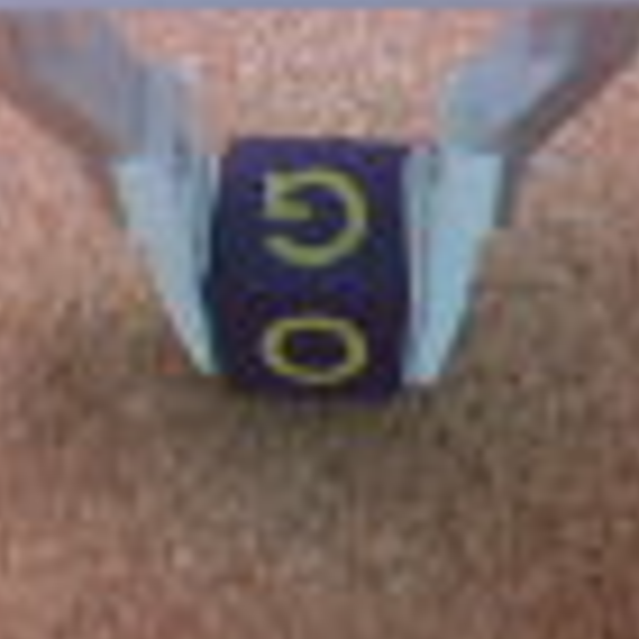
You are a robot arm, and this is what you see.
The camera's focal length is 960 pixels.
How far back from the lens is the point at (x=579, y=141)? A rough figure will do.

8 in.

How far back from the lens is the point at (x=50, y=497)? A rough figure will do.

7 in.

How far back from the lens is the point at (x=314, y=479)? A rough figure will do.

7 in.

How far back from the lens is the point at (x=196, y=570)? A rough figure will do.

7 in.

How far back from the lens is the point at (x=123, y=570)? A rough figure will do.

7 in.

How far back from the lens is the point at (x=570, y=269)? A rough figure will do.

8 in.

